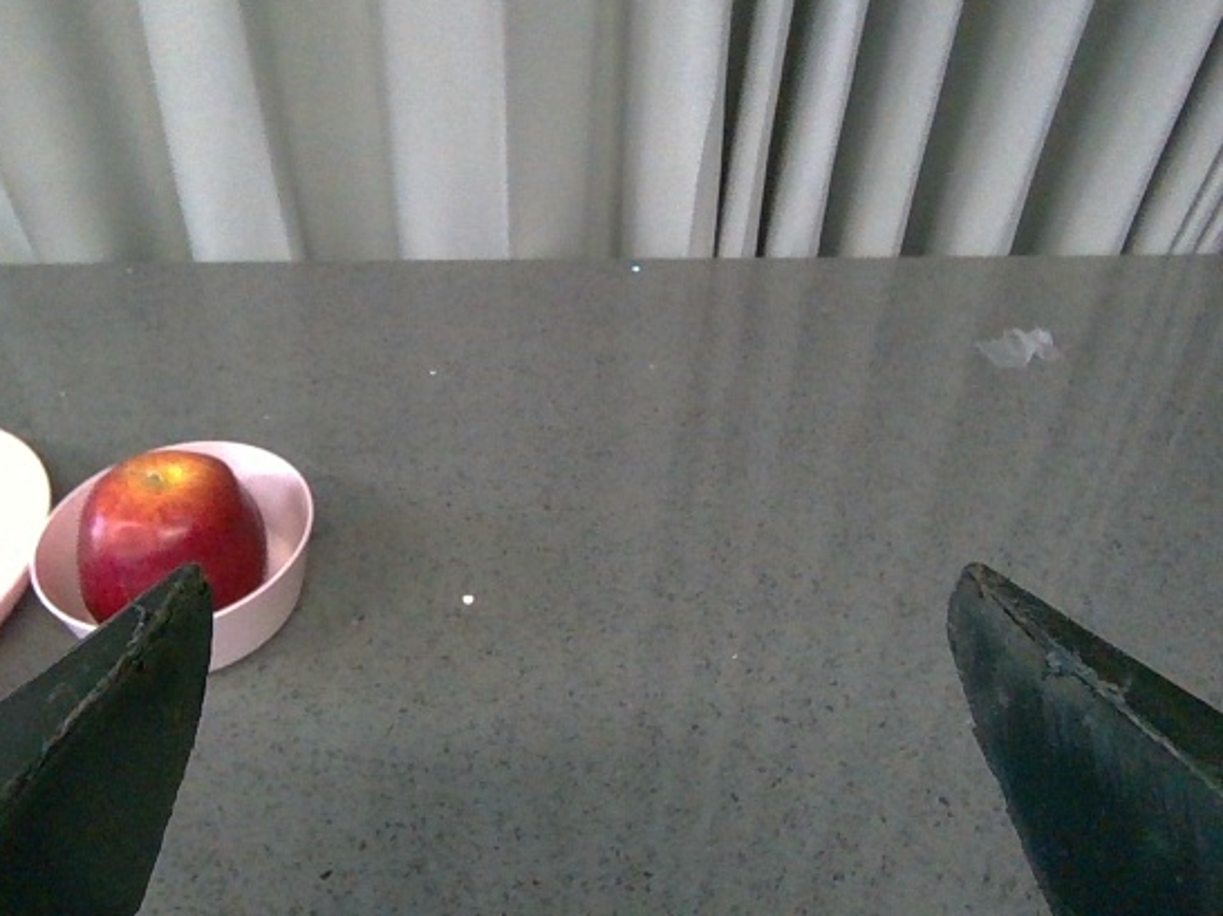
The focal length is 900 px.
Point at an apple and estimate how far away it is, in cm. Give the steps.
Position in the image: (164, 511)
Edge pixels: (79, 540), (260, 522)
Apparent span = sqrt((260 - 79)**2 + (540 - 522)**2) = 182 px
Physical span ~ 7.2 cm
Depth = focal length * physical span / apparent span = 900 * 7.2 / 182 = 35.6 cm
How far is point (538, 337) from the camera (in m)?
0.63
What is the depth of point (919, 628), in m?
0.40
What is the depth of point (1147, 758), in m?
0.07
